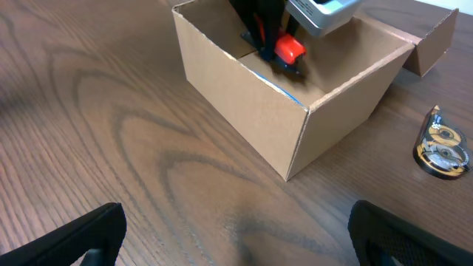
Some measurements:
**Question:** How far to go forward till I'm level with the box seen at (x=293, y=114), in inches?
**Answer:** 3.5 in

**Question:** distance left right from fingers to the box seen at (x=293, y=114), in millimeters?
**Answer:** Right: 41 mm

